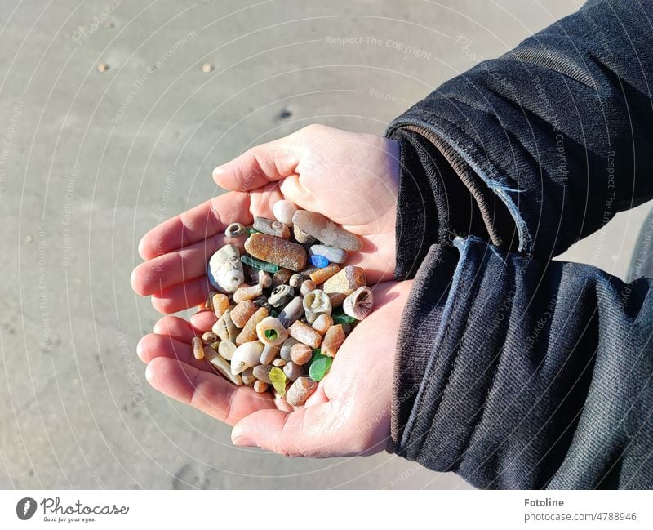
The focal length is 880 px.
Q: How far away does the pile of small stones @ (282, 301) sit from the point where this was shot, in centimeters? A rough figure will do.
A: 50
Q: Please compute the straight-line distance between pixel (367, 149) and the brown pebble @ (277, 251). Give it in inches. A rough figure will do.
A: 3
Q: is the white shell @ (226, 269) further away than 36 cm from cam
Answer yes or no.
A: yes
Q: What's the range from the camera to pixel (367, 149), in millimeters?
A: 490
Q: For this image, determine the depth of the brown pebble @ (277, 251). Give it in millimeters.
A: 502
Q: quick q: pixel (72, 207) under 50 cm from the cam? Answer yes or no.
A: no
